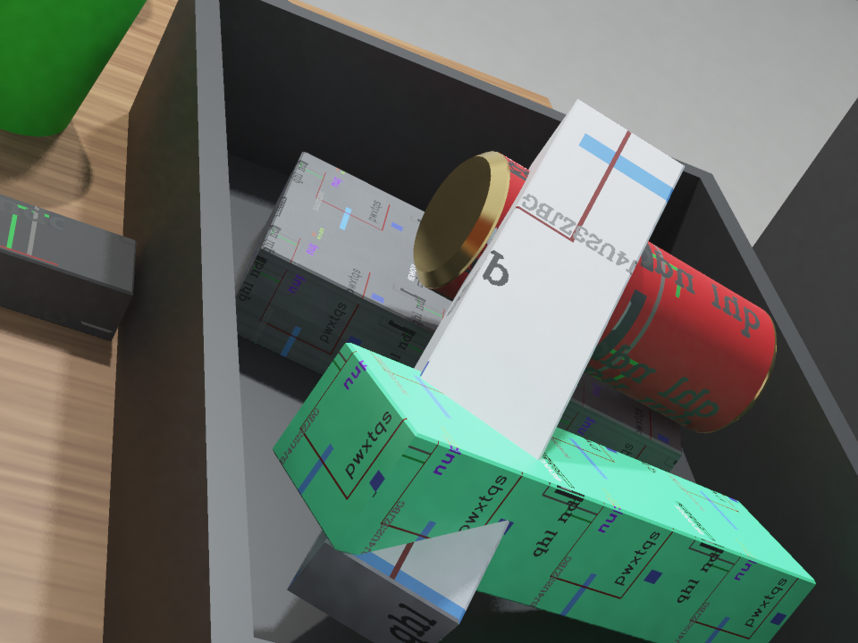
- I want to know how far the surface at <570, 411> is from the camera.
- 0.580 meters.
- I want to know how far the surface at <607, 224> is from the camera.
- 0.505 meters.
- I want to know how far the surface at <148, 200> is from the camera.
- 0.575 meters.
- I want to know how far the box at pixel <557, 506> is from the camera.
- 0.450 meters.
